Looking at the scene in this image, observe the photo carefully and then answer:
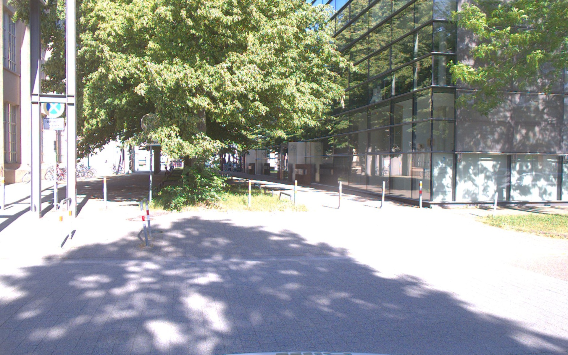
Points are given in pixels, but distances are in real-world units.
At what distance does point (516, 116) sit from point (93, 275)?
15.3 meters

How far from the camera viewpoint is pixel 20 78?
30.8 meters

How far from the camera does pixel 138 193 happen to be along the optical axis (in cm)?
2257

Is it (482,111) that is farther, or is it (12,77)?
(12,77)

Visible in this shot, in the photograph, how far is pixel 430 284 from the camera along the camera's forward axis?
22.3 feet

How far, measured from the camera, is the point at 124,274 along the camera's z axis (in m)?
7.17

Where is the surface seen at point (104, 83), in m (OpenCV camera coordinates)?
(-5.80, -2.73, 15.06)

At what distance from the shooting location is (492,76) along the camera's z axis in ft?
44.6

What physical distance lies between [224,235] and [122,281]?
428cm

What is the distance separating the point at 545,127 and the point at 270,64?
411 inches

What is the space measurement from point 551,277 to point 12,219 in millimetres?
12190

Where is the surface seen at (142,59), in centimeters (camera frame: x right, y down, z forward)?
(-399, -300, 1303)

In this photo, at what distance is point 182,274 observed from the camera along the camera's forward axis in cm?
712

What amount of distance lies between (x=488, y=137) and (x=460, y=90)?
1886 mm

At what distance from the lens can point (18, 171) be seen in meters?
29.3

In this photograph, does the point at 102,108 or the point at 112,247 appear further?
the point at 102,108

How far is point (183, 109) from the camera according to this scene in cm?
1330

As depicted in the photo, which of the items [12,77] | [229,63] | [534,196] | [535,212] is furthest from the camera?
[12,77]

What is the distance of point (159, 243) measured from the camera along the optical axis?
381 inches

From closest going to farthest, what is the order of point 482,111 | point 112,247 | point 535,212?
point 112,247 → point 535,212 → point 482,111

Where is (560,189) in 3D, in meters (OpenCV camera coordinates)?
(10.12, 0.53, 17.77)

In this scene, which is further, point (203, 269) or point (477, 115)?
point (477, 115)

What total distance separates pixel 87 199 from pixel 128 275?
13.0m
